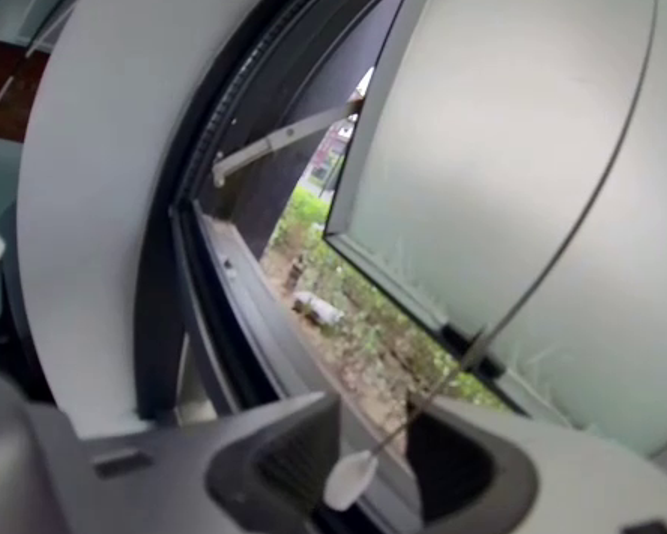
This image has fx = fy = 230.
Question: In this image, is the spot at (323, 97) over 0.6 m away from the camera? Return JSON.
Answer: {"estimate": false}

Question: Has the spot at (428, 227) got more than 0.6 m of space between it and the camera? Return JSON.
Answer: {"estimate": false}

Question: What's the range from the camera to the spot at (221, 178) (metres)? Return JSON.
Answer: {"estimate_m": 0.354}

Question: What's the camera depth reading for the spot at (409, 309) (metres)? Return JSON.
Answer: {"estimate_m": 0.373}

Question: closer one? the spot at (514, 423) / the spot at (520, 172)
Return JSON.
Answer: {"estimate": "spot at (514, 423)"}

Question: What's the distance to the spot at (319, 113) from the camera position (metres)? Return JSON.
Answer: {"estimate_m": 0.370}

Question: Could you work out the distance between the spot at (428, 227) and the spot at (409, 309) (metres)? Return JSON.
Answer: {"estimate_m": 0.147}

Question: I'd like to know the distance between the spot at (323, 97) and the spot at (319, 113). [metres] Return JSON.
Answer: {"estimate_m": 0.056}

